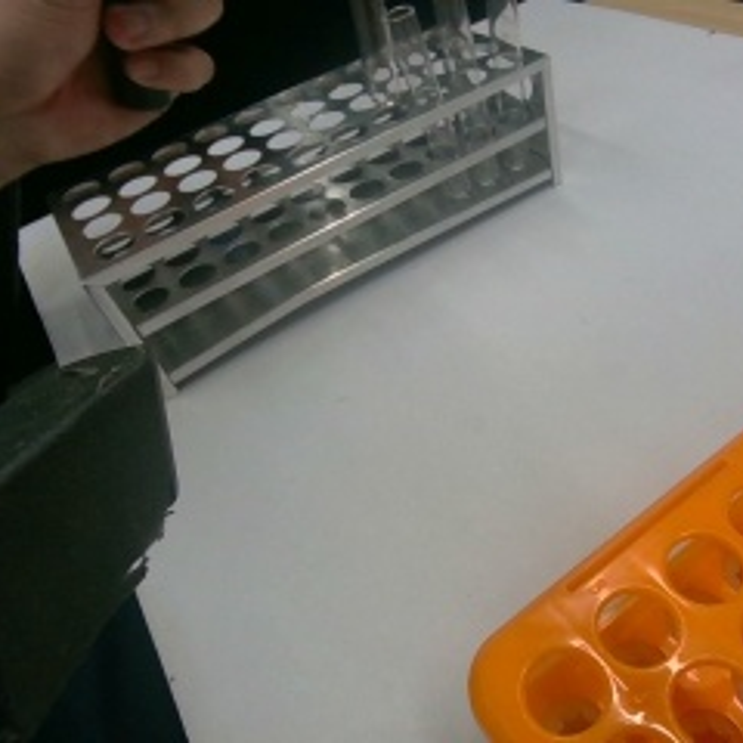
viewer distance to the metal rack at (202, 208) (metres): 0.296
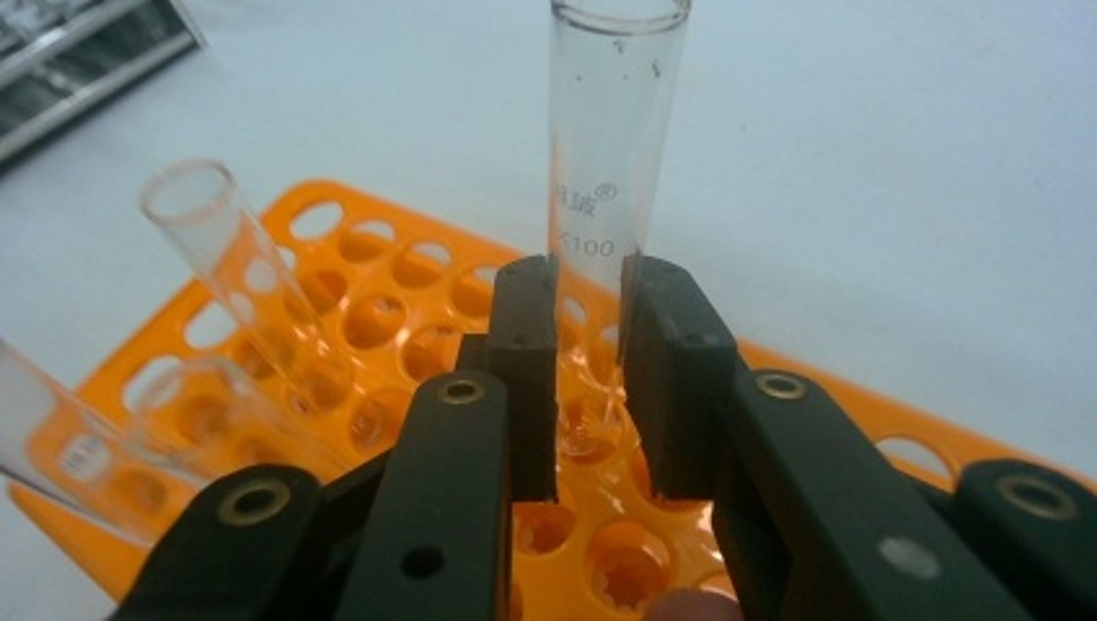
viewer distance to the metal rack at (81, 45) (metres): 0.300
